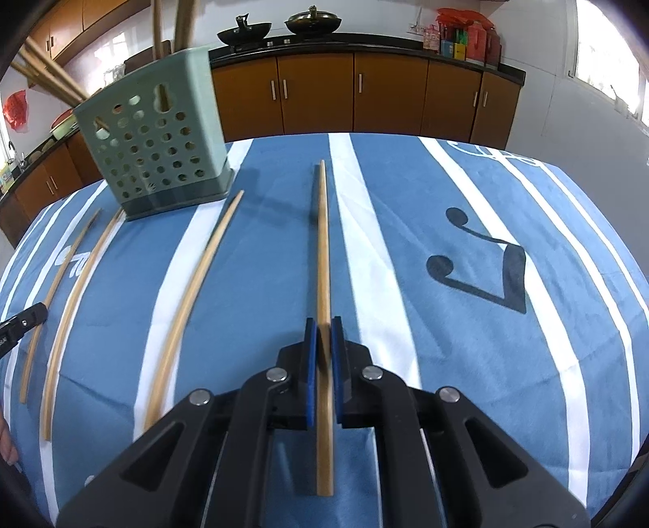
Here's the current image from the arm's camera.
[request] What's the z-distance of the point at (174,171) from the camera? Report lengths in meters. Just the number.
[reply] 0.185
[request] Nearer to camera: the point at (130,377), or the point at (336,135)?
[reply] point at (130,377)
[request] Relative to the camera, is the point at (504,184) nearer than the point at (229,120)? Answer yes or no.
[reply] Yes
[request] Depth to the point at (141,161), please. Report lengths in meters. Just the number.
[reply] 0.167
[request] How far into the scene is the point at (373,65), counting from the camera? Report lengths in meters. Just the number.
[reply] 0.952
